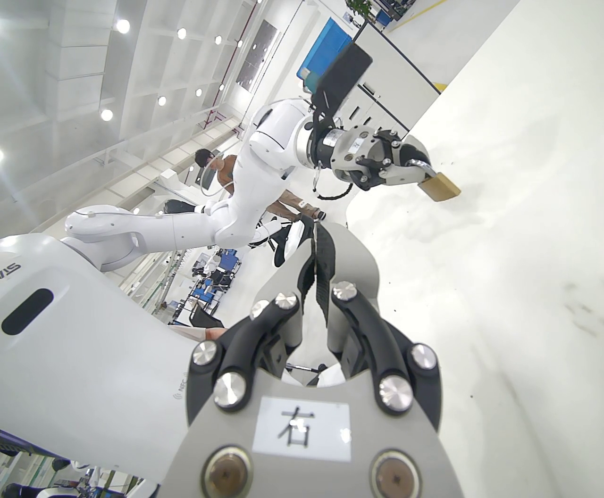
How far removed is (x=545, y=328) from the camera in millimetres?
163

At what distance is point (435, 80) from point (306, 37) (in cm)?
457.3

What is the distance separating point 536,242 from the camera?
19.8cm

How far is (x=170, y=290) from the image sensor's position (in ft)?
15.95

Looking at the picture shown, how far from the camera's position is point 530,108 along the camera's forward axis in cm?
26.5

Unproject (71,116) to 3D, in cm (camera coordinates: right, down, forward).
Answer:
(-333.0, -172.2, 281.8)

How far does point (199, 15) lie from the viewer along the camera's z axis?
12.420 ft

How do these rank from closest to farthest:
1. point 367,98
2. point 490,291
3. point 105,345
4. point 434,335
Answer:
point 490,291, point 434,335, point 105,345, point 367,98

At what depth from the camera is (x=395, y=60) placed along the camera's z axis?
178.7 centimetres

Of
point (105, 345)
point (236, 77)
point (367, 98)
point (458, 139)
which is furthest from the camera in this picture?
point (236, 77)

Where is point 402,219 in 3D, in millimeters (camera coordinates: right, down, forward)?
(172, -34, 401)

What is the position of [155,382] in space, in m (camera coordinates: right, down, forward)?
(-0.229, 0.219, 0.318)

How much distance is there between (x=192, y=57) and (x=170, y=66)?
63.0cm

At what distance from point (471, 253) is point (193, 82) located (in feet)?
21.01

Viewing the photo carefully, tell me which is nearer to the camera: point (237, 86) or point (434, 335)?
point (434, 335)

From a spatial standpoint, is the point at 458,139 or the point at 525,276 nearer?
the point at 525,276

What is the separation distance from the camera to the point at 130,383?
0.30 meters

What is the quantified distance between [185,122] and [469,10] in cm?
564.3

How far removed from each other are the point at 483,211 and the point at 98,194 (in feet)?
18.40

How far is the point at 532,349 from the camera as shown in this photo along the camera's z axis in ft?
0.54

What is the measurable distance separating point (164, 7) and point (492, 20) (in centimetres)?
440.0

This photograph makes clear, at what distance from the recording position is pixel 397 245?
380 mm

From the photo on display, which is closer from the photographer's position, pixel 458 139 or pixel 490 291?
pixel 490 291
